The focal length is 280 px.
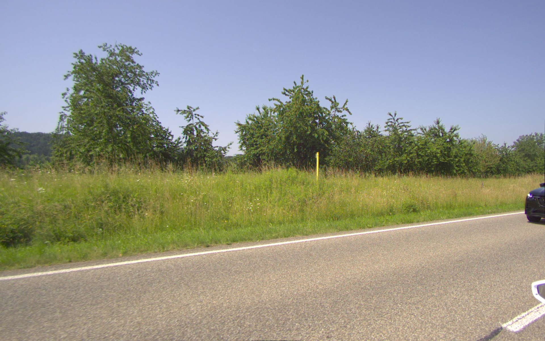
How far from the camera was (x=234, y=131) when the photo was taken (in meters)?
29.1

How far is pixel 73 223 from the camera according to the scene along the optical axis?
6.45 metres

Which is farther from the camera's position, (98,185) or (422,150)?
(422,150)

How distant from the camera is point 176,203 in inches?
331

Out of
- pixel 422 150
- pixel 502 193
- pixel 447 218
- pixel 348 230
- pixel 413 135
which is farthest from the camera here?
pixel 422 150

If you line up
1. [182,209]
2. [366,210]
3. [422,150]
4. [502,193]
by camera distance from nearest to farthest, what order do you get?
[182,209] → [366,210] → [502,193] → [422,150]

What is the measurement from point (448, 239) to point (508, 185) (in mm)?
19253

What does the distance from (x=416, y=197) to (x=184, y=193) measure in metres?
10.2

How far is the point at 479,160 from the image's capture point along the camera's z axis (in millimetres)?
44606

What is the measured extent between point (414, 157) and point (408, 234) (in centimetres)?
2413

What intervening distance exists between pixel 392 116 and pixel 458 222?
79.0ft

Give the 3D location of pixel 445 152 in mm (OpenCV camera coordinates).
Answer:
(19748, -2192, 32227)

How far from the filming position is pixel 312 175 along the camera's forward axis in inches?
526

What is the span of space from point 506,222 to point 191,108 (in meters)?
24.0

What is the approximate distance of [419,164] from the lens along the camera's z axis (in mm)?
32008

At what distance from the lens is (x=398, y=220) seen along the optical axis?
8873 millimetres

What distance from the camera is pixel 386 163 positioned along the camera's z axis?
98.6 ft

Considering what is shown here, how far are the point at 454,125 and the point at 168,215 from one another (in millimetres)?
34227

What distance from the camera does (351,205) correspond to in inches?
420

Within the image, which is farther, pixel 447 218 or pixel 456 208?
pixel 456 208

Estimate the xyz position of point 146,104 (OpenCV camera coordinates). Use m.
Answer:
(-14.39, -7.33, 31.35)

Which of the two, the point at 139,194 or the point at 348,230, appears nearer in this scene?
the point at 348,230

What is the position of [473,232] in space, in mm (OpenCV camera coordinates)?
(5152, 1497, 7250)
